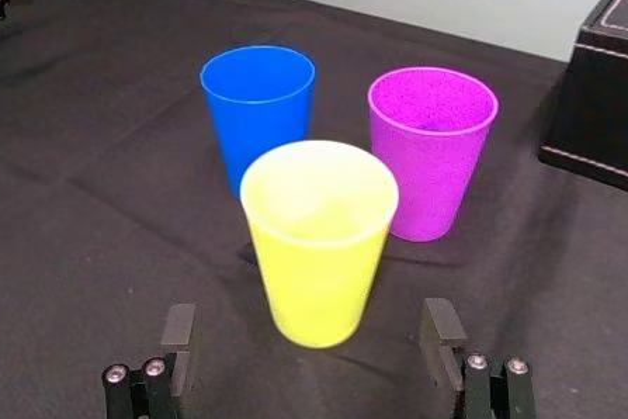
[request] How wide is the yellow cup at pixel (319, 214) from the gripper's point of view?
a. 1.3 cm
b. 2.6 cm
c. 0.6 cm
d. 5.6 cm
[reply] d.
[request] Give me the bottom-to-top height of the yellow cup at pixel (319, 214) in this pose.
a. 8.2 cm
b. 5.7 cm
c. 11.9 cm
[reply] a.
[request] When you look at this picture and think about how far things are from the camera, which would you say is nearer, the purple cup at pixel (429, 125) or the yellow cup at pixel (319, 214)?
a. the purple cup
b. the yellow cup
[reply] b.
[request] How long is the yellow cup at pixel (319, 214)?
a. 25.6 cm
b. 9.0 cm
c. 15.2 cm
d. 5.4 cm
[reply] b.
